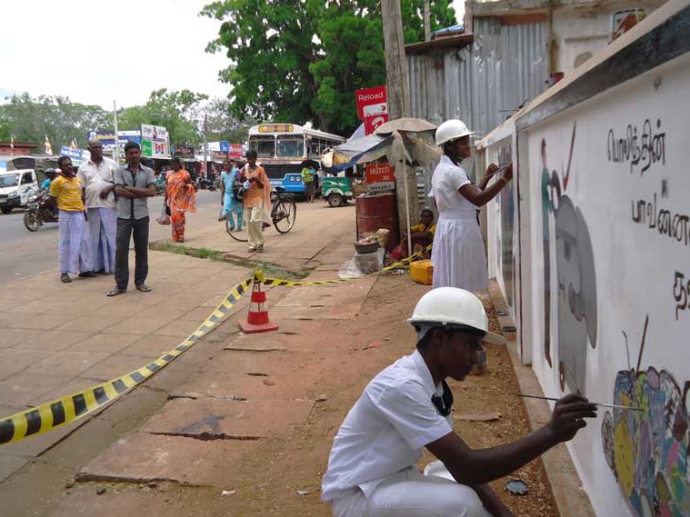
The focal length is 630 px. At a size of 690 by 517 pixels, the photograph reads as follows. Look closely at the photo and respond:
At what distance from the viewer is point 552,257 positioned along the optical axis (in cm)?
367

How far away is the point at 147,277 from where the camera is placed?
927cm

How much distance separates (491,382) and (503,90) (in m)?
7.26

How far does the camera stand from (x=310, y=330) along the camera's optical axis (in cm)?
649

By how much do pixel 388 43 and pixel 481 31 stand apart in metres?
1.80

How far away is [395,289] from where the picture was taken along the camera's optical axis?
26.7 ft

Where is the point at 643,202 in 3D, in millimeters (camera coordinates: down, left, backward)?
(-179, -948, -2007)

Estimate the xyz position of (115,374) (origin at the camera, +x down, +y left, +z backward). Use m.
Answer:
(0.97, 1.91, -5.26)

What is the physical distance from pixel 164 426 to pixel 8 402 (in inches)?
52.4

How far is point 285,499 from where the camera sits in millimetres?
3332

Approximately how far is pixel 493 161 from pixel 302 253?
5.07 m

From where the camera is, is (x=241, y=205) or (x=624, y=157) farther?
(x=241, y=205)

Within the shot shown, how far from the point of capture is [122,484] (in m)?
3.56

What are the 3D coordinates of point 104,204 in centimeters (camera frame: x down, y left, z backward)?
(-77, 345, -904)

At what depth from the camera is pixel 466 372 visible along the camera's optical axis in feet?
6.97

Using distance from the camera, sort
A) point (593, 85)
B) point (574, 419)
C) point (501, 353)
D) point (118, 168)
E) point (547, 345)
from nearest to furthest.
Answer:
point (574, 419)
point (593, 85)
point (547, 345)
point (501, 353)
point (118, 168)

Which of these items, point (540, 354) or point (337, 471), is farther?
point (540, 354)

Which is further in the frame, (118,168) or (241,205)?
(241,205)

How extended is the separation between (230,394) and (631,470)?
3.22 m

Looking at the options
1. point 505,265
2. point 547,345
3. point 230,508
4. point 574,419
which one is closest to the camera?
point 574,419

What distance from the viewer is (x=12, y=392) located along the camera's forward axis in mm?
4865

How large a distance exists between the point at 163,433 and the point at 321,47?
1140 inches

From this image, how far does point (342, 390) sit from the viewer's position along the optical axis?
4.79 m
